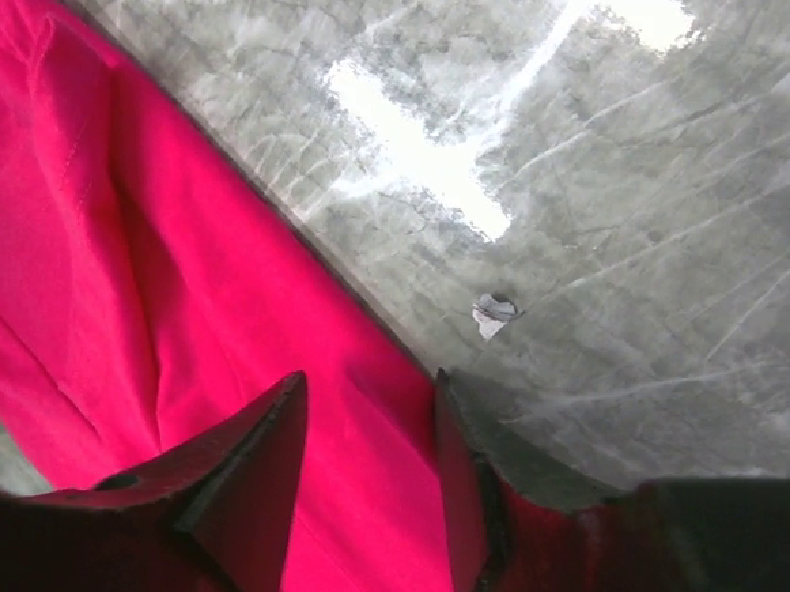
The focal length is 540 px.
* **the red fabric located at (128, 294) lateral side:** left
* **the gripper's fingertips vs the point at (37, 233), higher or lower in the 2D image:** lower
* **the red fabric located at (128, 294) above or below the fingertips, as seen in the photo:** above
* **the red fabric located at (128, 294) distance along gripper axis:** 0.038 meters
